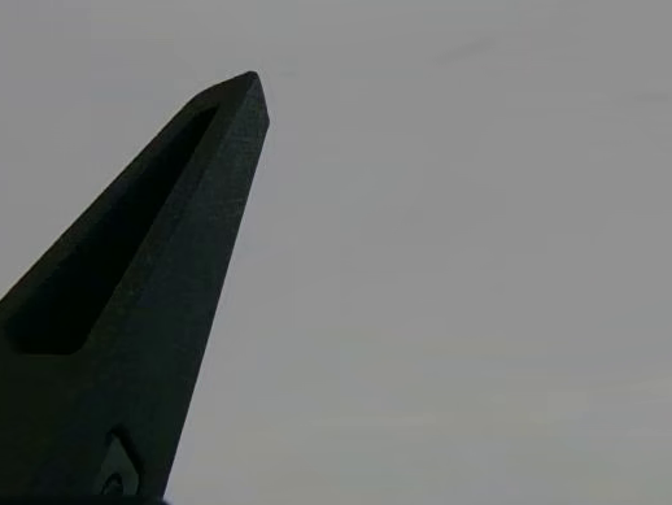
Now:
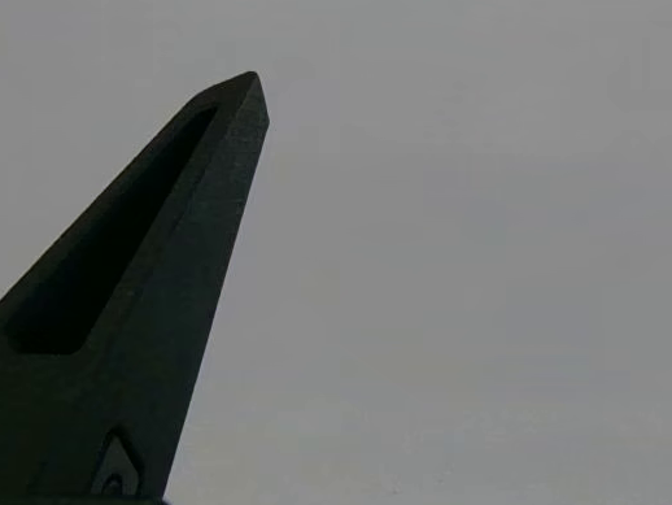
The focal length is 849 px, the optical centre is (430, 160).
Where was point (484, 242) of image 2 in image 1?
[297, 224]
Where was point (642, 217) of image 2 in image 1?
[455, 203]
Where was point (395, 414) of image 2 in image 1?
[199, 410]
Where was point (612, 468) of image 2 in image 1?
[409, 464]
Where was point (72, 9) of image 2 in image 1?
out of view
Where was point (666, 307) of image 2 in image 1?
[471, 300]
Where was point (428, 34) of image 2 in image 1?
out of view
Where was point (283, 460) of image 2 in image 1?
hidden
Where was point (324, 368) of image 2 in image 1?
hidden
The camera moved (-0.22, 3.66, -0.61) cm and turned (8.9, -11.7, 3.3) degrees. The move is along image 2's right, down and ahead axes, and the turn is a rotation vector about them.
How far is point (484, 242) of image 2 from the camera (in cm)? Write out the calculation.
In image 1: (297, 224)
Lens distortion: small
Corrected for the turn = (297, 224) rotated by (-8.9, 11.7, -3.3) degrees = (478, 361)
Shift in y = 361 - 242 = 119 px
Pixels from centre = 361 - 160 = 201 px
Depth = (focal length * move down - pixels from centre * move ahead) / shift = (849 * 3.66 - 201 * (-0.61)) / 119 = (3107.34 - (-122.61)) / 119 = 3229.95 / 119 = 27.1 cm
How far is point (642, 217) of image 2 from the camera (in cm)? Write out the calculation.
In image 1: (455, 203)
Lens distortion: small
Corrected for the turn = (455, 203) rotated by (-8.9, 11.7, -3.3) degrees = (641, 334)
Shift in y = 334 - 217 = 117 px
Pixels from centre = 334 - 160 = 174 px
Depth = (focal length * move down - pixels from centre * move ahead) / shift = (849 * 3.66 - 174 * (-0.61)) / 117 = (3107.34 - (-106.14)) / 117 = 3213.48 / 117 = 27.5 cm
